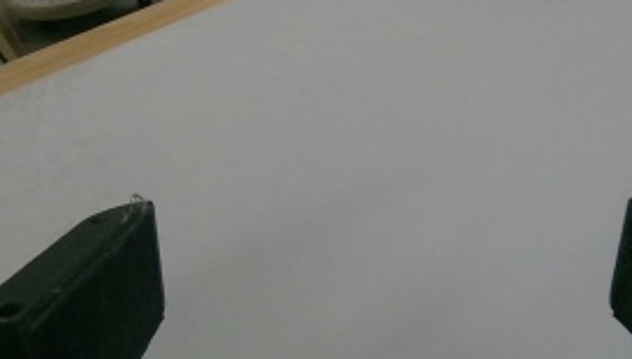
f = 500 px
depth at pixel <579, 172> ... 22 cm
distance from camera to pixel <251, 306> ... 20 cm
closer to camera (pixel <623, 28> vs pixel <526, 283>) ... pixel <526, 283>
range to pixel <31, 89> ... 33 cm
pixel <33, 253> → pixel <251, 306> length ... 11 cm
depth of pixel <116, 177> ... 26 cm
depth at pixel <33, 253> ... 23 cm
